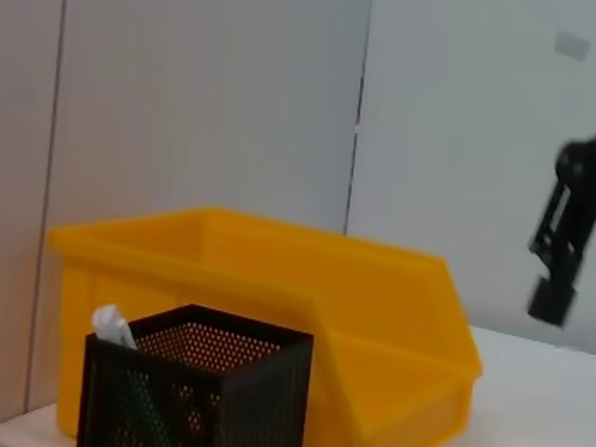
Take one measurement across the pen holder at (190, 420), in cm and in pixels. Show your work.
Real span ≈ 9.9 cm
Edge pixels: (79, 405), (305, 424)
Span in pixels = sqrt((305 - 79)^2 + (424 - 405)^2) = 227 px
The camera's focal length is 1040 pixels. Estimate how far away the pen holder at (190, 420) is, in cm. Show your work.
Distance = focal length * real span / span in pixels = 1040 * 9.9 / 227 = 45.4 cm
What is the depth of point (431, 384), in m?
0.61
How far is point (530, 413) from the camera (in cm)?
72.5
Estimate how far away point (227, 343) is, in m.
0.49
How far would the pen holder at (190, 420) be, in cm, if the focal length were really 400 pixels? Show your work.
Distance = focal length * real span / span in pixels = 400 * 9.9 / 227 = 17.4 cm
